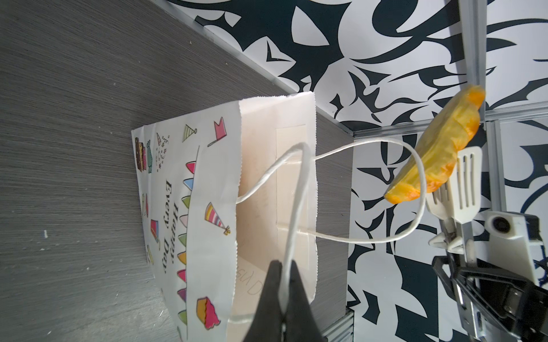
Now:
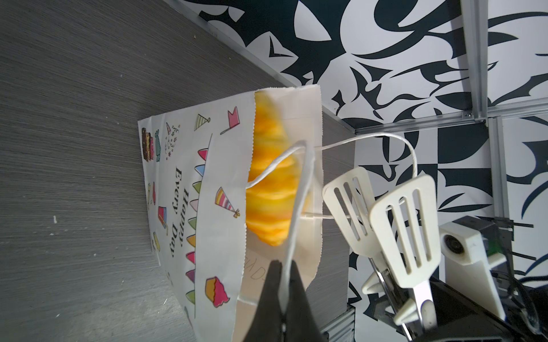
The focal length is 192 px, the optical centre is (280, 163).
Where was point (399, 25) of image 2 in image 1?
[397, 30]
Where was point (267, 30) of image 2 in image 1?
[264, 35]
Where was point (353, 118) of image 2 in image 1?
[352, 121]
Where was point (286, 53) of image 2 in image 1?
[283, 57]
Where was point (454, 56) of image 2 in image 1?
[452, 61]
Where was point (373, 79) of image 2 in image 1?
[371, 83]
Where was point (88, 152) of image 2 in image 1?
[80, 163]
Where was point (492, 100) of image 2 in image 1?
[490, 104]
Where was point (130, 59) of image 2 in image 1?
[123, 66]
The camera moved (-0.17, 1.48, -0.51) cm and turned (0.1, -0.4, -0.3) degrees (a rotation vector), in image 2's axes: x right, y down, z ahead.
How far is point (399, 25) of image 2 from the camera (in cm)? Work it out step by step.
In image 1: (397, 30)
Lens distortion: small, but non-square pixels can throw off triangulation
Depth by eye ~ 40.6 cm
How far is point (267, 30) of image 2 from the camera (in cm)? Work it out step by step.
In image 1: (264, 35)
Lens distortion: small, but non-square pixels can throw off triangulation
Depth by eye ~ 45.1 cm
